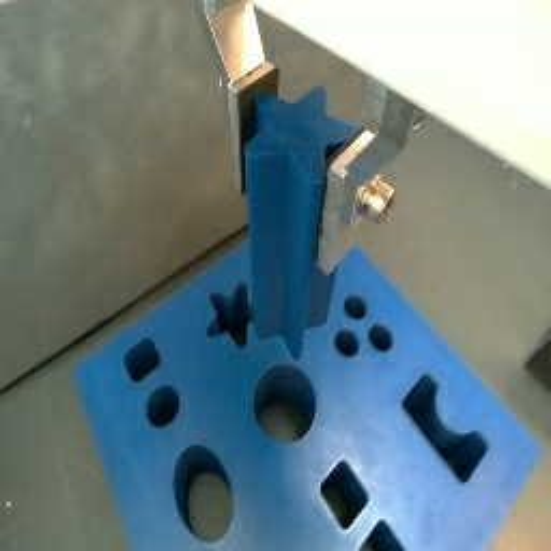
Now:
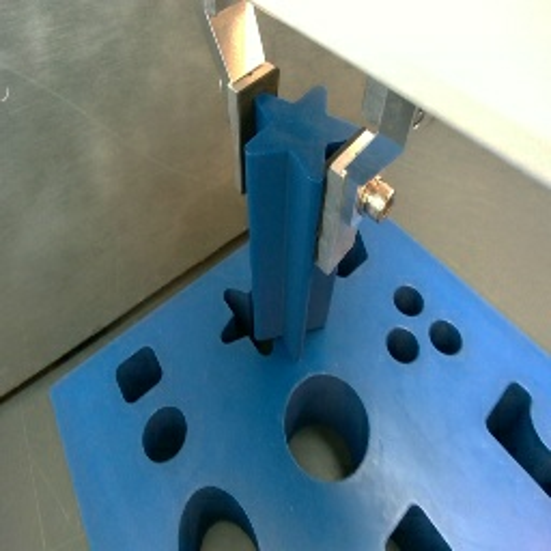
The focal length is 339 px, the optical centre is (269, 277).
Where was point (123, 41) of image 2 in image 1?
[126, 73]
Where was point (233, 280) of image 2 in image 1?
[217, 285]
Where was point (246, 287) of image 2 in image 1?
[228, 290]
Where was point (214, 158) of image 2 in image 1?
[203, 172]
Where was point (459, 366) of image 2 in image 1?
[388, 360]
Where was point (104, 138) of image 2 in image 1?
[109, 157]
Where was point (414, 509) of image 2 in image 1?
[342, 463]
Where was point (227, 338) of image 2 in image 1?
[211, 333]
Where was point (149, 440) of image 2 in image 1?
[151, 410]
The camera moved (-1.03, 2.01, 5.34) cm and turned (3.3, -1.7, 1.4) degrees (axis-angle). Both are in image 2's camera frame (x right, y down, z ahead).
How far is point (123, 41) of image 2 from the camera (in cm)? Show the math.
In image 1: (126, 73)
Lens distortion: small, but non-square pixels can throw off triangulation
Estimated depth ≈ 26.1 cm
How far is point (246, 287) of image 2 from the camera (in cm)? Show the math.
In image 1: (228, 290)
Lens distortion: small
With the camera's turn undone = (228, 290) rotated by (-3.3, 1.7, -1.4) degrees = (239, 310)
Shift in y = 310 − 287 = 23 px
Pixels from centre = 310 − 277 = 33 px
Depth = (focal length × move down − pixels from centre × move ahead) / shift = (339 × 2.01 − 33 × 5.34) / 23 = (681.39 − 176.22) / 23 = 505.17 / 23 = 22.0 cm
